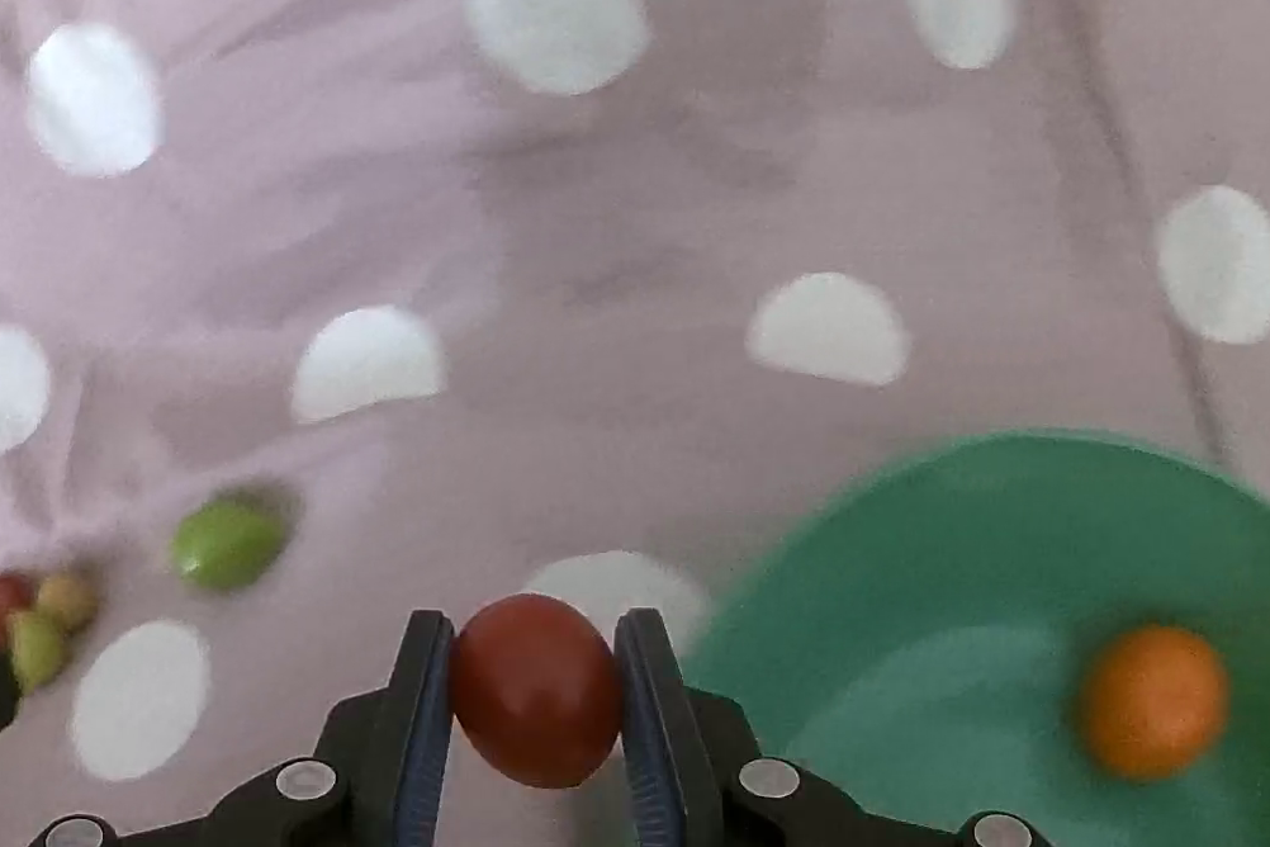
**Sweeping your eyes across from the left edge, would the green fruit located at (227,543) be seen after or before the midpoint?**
Before

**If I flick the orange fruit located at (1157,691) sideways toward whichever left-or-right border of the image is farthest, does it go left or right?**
Left

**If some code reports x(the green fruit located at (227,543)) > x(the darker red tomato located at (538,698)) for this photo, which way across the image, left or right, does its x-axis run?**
Left

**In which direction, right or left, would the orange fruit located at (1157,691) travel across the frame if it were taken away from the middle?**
Right

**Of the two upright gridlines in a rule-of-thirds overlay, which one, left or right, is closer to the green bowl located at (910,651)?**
Right

